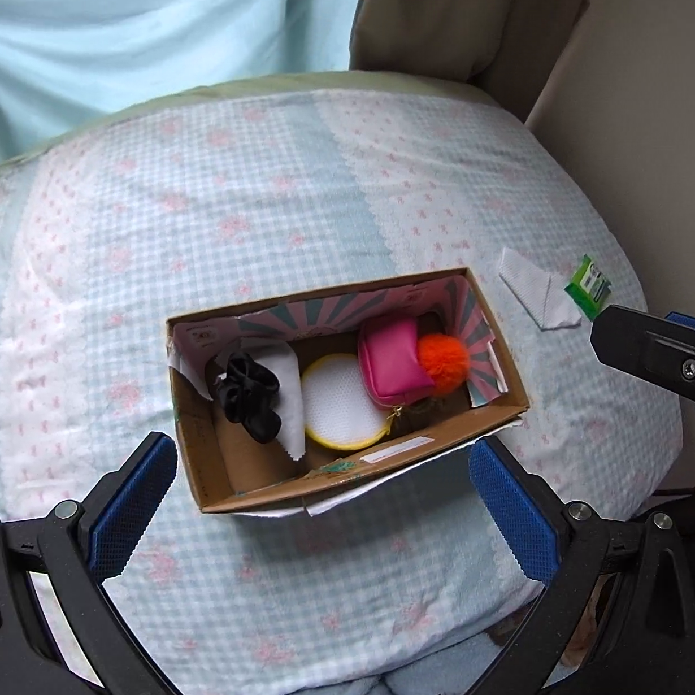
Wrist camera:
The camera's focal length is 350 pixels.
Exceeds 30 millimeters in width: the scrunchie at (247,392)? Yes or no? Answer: yes
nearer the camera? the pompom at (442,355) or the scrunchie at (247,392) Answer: the scrunchie
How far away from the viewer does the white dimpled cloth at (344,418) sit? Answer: about 35.6 centimeters
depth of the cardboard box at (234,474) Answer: about 33.6 centimeters
